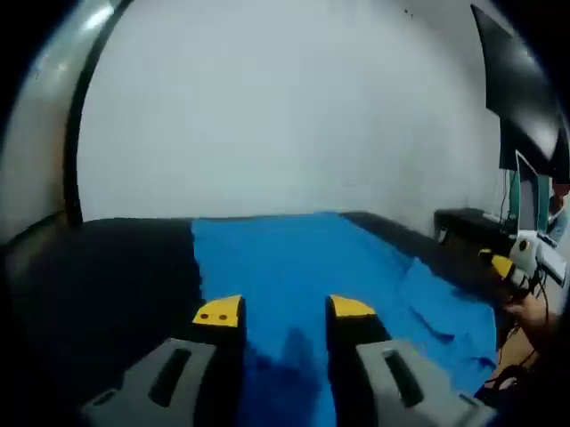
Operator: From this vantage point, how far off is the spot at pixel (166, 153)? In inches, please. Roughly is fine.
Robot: around 19 inches
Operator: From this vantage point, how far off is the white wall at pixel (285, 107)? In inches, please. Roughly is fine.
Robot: around 22 inches
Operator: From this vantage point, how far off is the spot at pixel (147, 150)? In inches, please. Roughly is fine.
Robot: around 18 inches
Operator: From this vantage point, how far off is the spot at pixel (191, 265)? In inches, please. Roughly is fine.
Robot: around 12 inches
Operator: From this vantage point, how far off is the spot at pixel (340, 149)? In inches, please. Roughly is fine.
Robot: around 26 inches
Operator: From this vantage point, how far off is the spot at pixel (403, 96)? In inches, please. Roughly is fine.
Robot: around 27 inches
